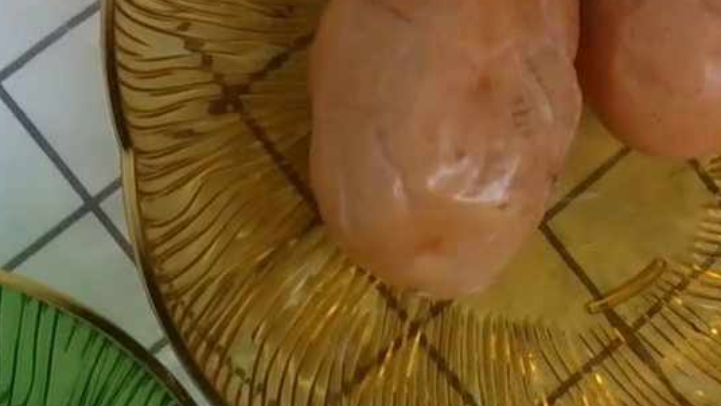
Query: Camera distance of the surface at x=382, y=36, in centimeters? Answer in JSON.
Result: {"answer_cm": 28.5}
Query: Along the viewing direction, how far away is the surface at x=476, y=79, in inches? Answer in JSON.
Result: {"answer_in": 11.0}
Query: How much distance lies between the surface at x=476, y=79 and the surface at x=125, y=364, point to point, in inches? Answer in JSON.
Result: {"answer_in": 4.0}
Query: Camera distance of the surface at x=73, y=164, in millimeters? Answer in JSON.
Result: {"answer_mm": 313}
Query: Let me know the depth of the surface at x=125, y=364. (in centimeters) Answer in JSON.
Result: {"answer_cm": 27.5}
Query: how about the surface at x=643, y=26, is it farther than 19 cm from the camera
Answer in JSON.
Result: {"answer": true}
